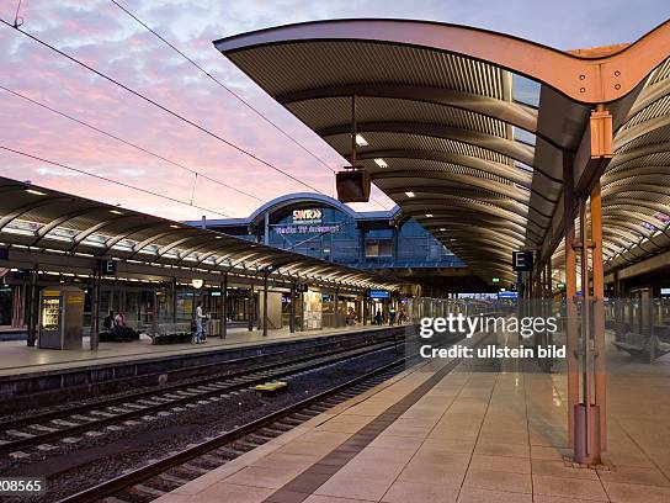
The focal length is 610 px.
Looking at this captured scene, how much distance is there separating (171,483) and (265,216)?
60875mm

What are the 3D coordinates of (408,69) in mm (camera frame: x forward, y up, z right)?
(6637, 1989, 802)

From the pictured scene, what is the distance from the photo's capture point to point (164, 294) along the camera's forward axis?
2382 cm

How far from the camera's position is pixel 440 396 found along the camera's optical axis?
11.4 m

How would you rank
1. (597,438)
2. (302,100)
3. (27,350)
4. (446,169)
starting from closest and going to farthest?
(597,438), (302,100), (446,169), (27,350)

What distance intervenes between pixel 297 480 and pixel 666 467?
3.74 metres

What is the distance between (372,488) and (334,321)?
36847 millimetres

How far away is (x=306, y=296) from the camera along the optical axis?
36.5m

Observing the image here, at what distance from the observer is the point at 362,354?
1028 inches

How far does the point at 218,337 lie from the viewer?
27.4 metres

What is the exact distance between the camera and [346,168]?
799 cm

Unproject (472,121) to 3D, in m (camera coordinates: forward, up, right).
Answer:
(8.27, 1.77, 1.87)

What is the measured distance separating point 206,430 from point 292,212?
189ft

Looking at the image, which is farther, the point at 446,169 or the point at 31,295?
the point at 31,295

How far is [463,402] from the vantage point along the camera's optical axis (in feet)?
34.8

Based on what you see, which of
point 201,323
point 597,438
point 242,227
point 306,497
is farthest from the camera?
point 242,227

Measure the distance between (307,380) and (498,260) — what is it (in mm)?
14039

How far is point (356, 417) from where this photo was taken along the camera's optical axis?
9.17m

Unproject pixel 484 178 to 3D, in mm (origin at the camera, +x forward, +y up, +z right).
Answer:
(11528, 1395, 2847)

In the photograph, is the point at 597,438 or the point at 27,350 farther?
the point at 27,350

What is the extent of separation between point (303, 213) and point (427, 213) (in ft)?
162

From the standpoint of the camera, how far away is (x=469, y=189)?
12629 millimetres

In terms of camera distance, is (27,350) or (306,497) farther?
(27,350)
